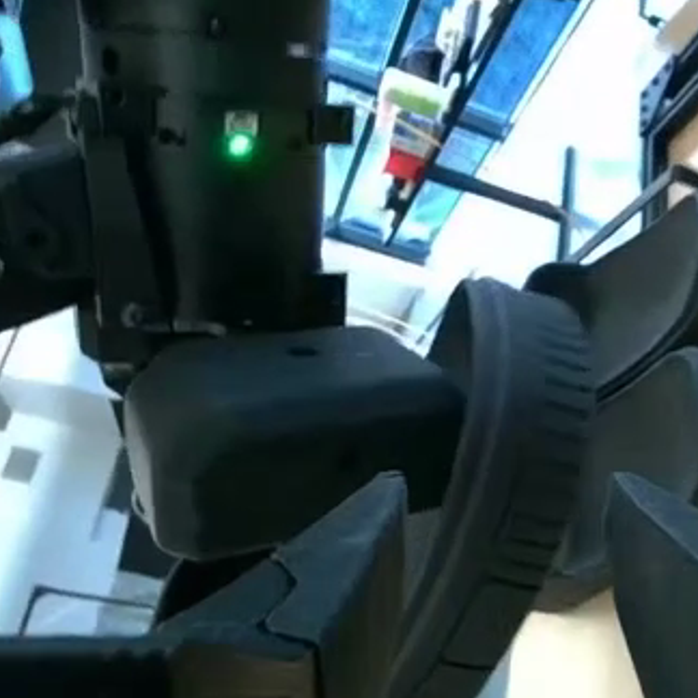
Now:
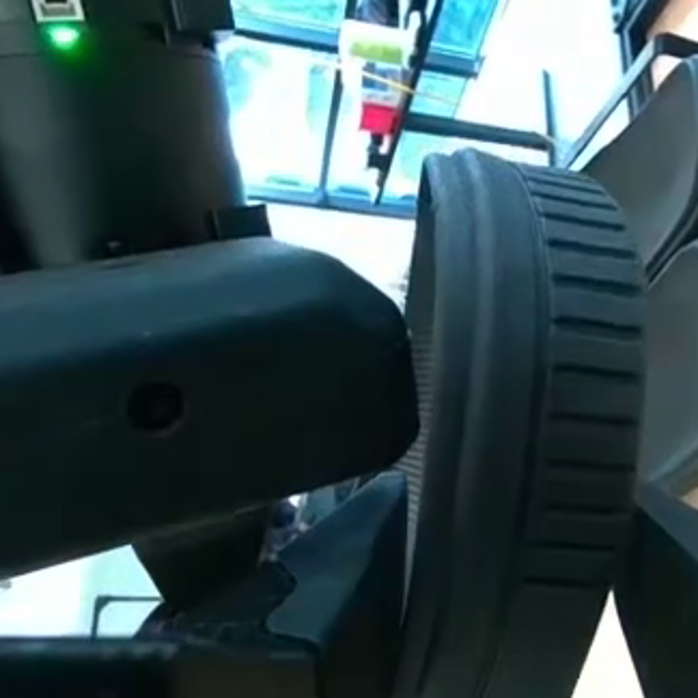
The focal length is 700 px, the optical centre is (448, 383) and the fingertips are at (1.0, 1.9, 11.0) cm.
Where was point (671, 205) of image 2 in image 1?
[664, 315]
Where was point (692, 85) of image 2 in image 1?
out of view
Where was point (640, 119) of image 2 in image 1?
[651, 231]
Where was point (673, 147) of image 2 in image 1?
[674, 266]
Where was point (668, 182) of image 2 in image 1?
[666, 294]
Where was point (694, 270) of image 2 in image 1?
[677, 374]
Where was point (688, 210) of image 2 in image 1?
[679, 321]
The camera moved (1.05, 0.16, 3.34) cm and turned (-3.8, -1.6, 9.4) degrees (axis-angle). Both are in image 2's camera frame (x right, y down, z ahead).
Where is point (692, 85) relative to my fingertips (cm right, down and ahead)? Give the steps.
In image 1: out of view, so can't triangulate
Estimated depth ≈ 26.2 cm
Right of the camera ≈ 9.2 cm
Down from the camera ≈ -11.3 cm
Offset = (right, down, depth) - fingertips = (9.2, -11.3, 26.2) - (1.0, 1.9, 11.0) = (8.2, -13.2, 15.2) cm
If I closed now, would that point be between the fingertips? no
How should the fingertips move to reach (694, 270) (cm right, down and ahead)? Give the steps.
In image 1: (677, 374)
Lens distortion: small
With the camera's turn undone = (677, 374) rotated by (3.8, 1.6, -9.4) degrees = (691, 288)
Parallax in y = 288 - 270 = 18 px
Pixels from centre = 288 - 383 = -95 px
Depth = (focal length * move down - pixels from centre * move ahead) / parallax = (700 * 0.16 - (-95) * 3.34) / 18 = (112 - (-317.3)) / 18 = 429.3 / 18 = 23.9 cm
Right of the camera = (x - centre x) * depth / focal length = (694 - 448) * 23.9 / 700 = 8.4 cm
Down from the camera = (y - centre y) * depth / focal length = (270 - 383) * 23.9 / 700 = -3.9 cm
Offset = (right, down, depth) - fingertips = (8.4, -3.9, 23.9) - (1.0, 1.9, 11.0) = (7.4, -5.8, 12.9) cm
If I closed now, would that point be between the fingertips? no
